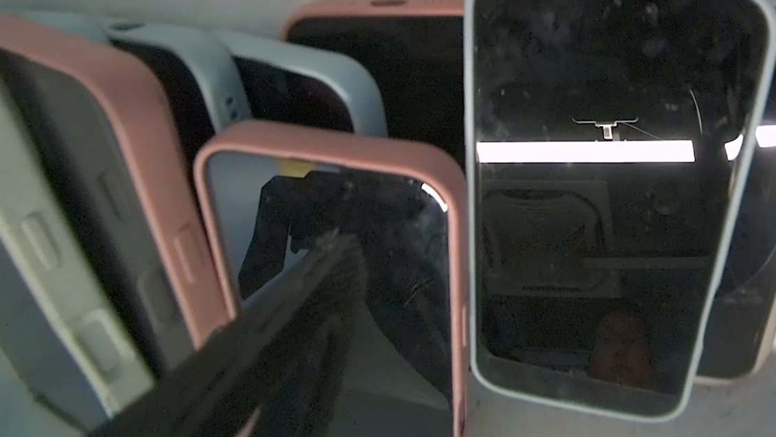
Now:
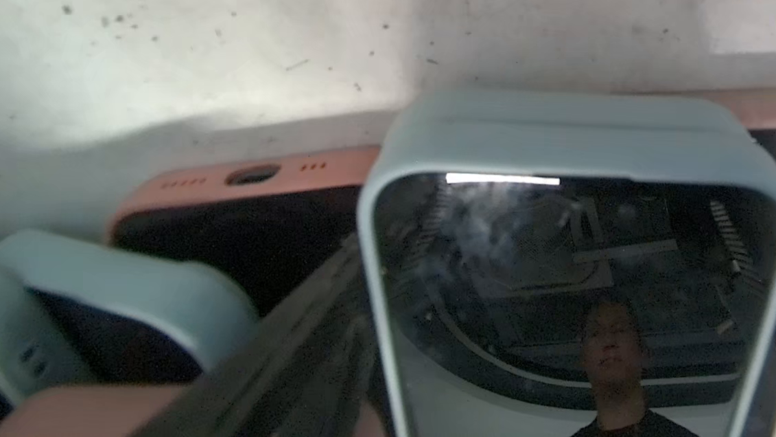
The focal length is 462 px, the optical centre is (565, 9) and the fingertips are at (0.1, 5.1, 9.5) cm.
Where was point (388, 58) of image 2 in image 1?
out of view
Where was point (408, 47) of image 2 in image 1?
out of view
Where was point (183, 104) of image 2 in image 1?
out of view
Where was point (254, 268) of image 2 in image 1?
[383, 76]
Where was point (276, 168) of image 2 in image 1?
[406, 0]
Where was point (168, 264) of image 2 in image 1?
[329, 52]
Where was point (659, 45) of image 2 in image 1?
out of view
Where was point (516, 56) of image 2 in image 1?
out of view
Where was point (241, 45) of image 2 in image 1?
out of view
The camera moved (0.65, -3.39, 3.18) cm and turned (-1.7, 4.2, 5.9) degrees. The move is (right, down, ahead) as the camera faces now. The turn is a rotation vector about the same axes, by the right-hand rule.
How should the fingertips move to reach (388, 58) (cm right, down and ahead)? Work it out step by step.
Same point in image 1: out of view, so can't triangulate
Depth by eye ≈ 10.0 cm
Right of the camera = (x - centre x) * depth / focal length = (388 - 565) * 10.0 / 462 = -3.8 cm
Down from the camera = (y - centre y) * depth / focal length = (58 - 9) * 10.0 / 462 = 1.1 cm
From the fingertips = (right, down, depth) - fingertips = (-3.8, 1.1, 10.0) - (0.1, 5.1, 9.5) = (-3.9, -4.0, 0.5) cm
Would the fingertips close on that exact spot? no
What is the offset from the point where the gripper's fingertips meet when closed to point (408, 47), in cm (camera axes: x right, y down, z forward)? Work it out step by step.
Same point in image 1: out of view, so can't triangulate
Depth by eye ≈ 9.9 cm
Right of the camera = (x - centre x) * depth / focal length = (408 - 565) * 9.9 / 462 = -3.4 cm
Down from the camera = (y - centre y) * depth / focal length = (47 - 9) * 9.9 / 462 = 0.8 cm
From the fingertips = (right, down, depth) - fingertips = (-3.4, 0.8, 9.9) - (0.1, 5.1, 9.5) = (-3.5, -4.3, 0.4) cm
Would the fingertips close on that exact spot? no
